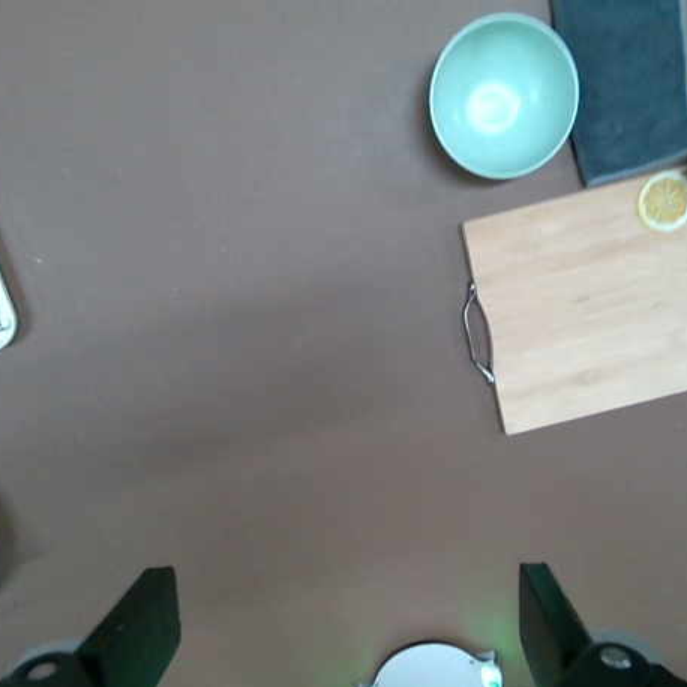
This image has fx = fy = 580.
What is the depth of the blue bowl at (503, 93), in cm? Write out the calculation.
Physical size ≈ 13.2 cm
Edge pixels: (429, 96), (578, 96)
Size in the image = 578 - 429 = 149 px
Depth = focal length × physical size / size in the image = 580 × 13.2 / 149 = 51.4 cm
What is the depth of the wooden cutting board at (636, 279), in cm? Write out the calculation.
Physical size ≈ 23.5 cm
Edge pixels: (613, 185), (664, 394)
Size in the image = √((664 - 613)² + (394 - 185)²) = 215 px
Depth = focal length × physical size / size in the image = 580 × 23.5 / 215 = 63.4 cm
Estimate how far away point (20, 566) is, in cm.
66.4
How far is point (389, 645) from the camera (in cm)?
71.9
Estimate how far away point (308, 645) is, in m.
0.713
